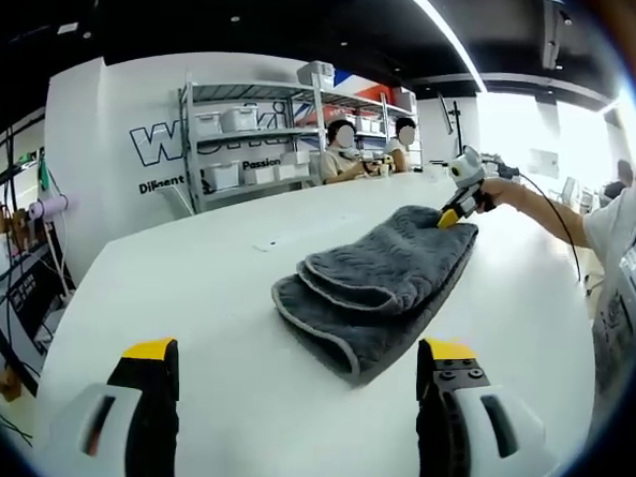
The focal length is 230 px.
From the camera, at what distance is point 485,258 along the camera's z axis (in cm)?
32.2

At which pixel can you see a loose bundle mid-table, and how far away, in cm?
(238, 302), 28.5 cm

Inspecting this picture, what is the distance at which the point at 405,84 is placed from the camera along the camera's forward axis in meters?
4.01

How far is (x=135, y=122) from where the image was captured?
61.56 inches

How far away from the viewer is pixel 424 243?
0.34 metres

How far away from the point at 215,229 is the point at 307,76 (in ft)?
9.35

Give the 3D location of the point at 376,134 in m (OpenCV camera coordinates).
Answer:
(0.988, -1.717, 3.391)

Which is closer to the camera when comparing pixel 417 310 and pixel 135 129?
pixel 417 310

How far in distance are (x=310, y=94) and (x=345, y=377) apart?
3258 mm

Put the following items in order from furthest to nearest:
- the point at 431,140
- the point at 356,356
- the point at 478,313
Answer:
1. the point at 431,140
2. the point at 478,313
3. the point at 356,356

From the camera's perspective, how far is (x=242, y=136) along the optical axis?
6.510 ft

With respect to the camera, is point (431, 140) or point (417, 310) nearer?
point (417, 310)

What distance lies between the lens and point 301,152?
2.57 m

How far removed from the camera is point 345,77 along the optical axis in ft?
11.18

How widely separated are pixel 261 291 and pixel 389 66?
16.323 ft

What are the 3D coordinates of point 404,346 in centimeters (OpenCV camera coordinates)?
(8.4, 10.3, 18.8)

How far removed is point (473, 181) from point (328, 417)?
19.44 inches

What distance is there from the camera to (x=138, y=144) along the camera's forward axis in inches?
65.65
